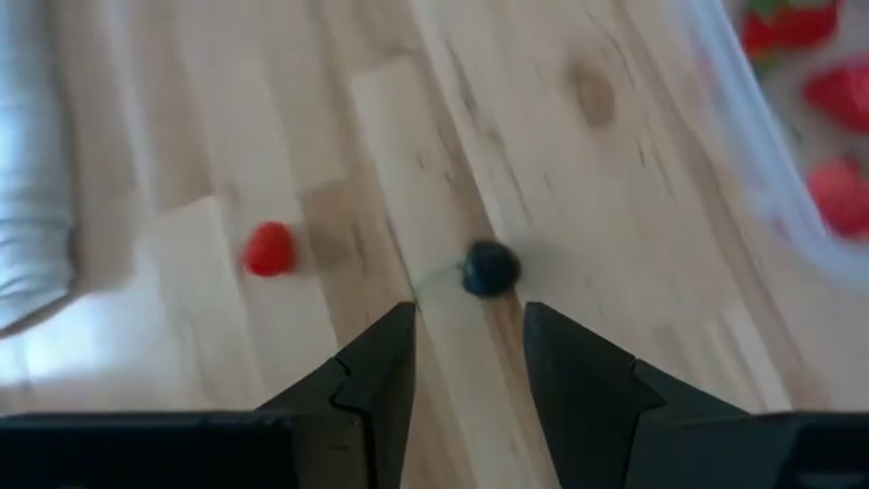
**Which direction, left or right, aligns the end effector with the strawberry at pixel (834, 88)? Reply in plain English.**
Relative to the end effector, the strawberry at pixel (834, 88) falls on the right.

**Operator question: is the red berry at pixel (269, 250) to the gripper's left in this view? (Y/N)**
Y

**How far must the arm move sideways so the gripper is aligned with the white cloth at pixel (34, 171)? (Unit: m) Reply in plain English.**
The sideways correction needed to align the end effector with the white cloth at pixel (34, 171) is 0.225 meters left.

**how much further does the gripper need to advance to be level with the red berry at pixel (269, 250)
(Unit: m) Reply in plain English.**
In the gripper's forward direction, the gap from the tips to the red berry at pixel (269, 250) measures 0.099 meters.

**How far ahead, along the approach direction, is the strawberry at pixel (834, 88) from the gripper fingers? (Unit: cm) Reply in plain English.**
The strawberry at pixel (834, 88) lies ahead of the gripper tips, along the gripper axis, by 9.2 centimeters.

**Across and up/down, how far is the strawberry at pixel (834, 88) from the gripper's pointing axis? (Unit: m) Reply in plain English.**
To line the gripper up with the strawberry at pixel (834, 88) in its own frame, it should move 0.151 meters right and 0.056 meters up.

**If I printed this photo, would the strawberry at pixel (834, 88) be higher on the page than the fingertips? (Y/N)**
Y.

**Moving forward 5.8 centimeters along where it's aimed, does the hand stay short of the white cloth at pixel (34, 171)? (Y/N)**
Y

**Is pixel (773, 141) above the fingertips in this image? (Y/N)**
Y.

